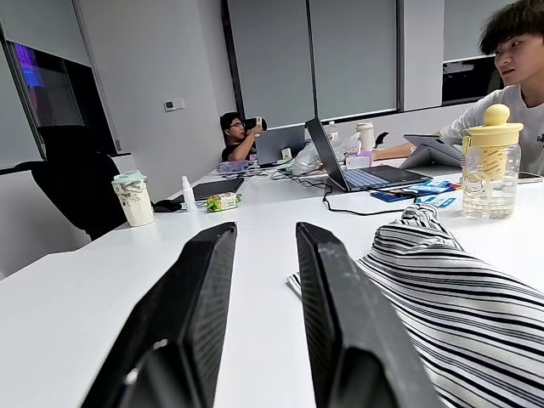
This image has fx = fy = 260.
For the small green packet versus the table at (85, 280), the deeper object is the small green packet.
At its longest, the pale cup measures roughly 146 millimeters.
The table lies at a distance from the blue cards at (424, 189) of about 783 millimeters.
